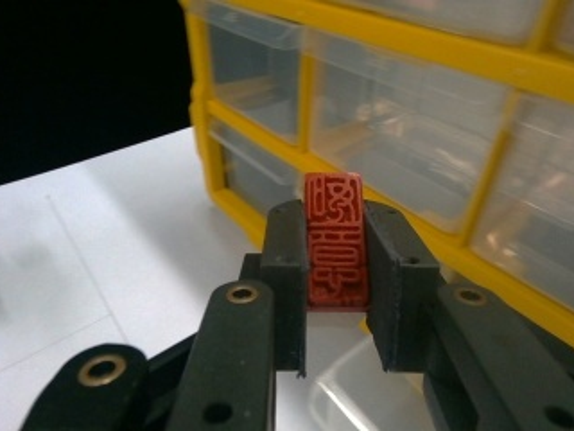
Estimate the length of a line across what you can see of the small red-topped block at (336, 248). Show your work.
Physical span ≈ 3.6 cm
Endpoints: (334, 172), (339, 310)
Apparent span = sqrt((339 - 334)^2 + (310 - 172)^2) = 138 px
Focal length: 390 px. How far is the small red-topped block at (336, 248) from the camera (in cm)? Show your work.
Depth = focal length * physical span / apparent span = 390 * 3.6 / 138 = 10.2 cm
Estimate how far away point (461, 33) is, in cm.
15.8
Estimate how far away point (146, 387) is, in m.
0.059
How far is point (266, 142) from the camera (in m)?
0.288
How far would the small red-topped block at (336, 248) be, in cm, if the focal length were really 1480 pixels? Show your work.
Depth = focal length * physical span / apparent span = 1480 * 3.6 / 138 = 38.6 cm
